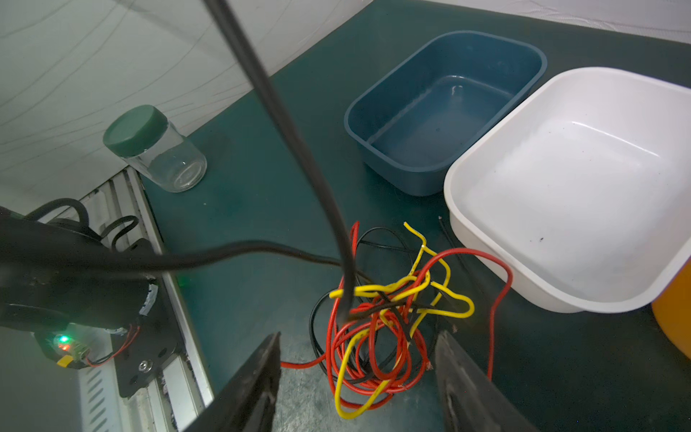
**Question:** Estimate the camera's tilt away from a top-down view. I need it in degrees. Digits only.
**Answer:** 35

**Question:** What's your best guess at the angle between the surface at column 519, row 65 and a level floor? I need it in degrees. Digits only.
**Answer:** 81

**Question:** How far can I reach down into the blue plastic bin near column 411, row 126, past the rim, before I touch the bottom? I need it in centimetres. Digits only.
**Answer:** 6.2

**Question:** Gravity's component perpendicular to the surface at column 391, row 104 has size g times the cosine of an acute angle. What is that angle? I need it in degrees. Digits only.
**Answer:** 81

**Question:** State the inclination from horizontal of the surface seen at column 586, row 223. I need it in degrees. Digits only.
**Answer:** 2

